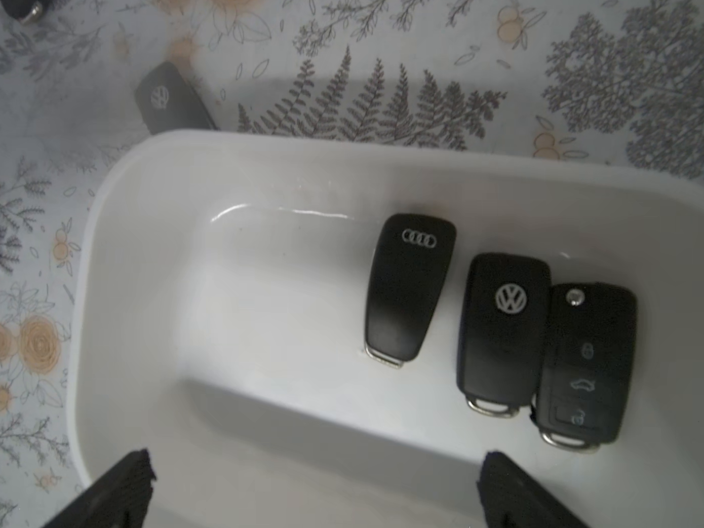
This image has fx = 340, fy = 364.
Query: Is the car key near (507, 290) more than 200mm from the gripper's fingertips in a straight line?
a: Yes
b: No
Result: b
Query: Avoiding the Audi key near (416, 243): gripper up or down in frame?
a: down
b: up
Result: a
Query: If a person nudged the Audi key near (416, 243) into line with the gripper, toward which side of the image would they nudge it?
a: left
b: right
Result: a
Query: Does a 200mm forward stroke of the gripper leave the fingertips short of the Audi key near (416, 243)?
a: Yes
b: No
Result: b
